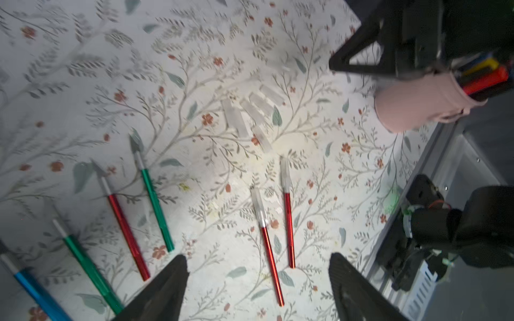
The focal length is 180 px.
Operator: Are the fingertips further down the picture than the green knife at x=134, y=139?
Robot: Yes.
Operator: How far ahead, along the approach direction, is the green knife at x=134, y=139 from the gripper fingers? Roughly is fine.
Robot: 14cm.
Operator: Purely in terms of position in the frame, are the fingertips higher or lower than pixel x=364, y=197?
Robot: Lower.
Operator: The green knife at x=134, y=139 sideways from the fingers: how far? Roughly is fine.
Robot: Left: 15cm.
